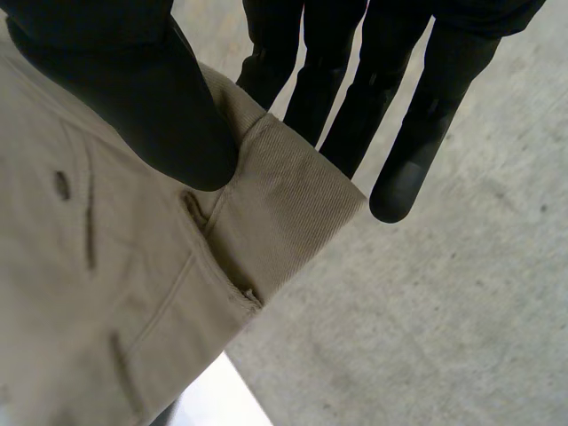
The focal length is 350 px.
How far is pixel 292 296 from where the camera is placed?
0.663m

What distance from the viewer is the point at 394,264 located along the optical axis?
597 mm

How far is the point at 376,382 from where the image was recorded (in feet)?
1.963

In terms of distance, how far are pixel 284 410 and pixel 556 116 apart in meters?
0.672

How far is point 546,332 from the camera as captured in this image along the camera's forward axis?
506 mm

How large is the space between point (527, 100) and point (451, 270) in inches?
11.23

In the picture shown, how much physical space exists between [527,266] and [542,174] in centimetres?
14.1

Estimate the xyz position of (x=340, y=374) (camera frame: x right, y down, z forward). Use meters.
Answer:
(0.106, 0.294, 0.623)

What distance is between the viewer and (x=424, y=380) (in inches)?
22.40

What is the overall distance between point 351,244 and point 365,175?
127 millimetres

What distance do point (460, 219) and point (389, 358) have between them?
0.860ft

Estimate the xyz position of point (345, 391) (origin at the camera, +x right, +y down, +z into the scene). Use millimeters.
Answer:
(115, 323, 618)

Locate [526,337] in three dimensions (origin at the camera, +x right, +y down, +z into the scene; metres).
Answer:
(0.366, 0.190, 0.515)

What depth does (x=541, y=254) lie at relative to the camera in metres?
0.514

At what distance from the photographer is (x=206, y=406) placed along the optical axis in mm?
553

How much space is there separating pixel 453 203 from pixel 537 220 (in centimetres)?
11.7

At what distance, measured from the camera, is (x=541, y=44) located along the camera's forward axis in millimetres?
523

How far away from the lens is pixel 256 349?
0.685 m
